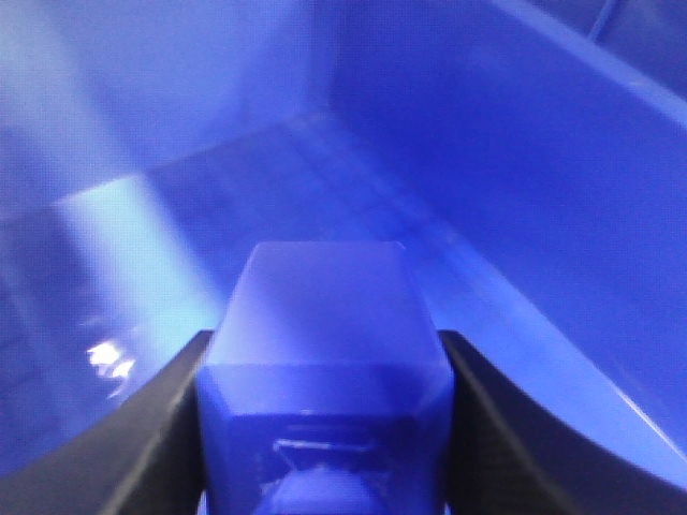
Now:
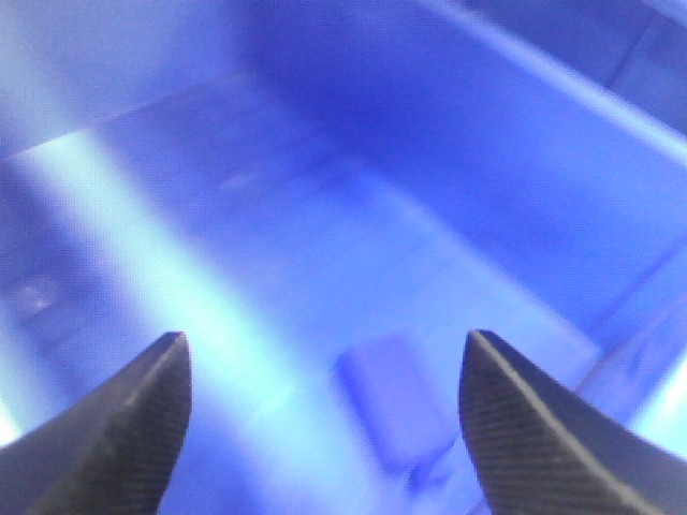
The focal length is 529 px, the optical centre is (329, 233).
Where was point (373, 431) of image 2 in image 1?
out of view
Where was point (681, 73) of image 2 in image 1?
out of view
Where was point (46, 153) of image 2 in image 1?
[95, 200]
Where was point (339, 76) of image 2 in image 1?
[449, 134]
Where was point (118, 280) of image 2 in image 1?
hidden
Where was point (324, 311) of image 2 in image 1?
hidden
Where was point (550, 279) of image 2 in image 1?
out of view
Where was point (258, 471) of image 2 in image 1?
out of view
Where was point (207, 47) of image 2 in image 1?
[289, 82]
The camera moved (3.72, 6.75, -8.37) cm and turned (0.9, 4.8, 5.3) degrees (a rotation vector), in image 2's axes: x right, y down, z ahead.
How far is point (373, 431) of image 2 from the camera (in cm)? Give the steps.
Match in image 1: out of view, so can't triangulate
Depth ≈ 30.4 cm
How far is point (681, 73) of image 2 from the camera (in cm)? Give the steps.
Match in image 1: out of view, so can't triangulate
Depth ≈ 45.1 cm
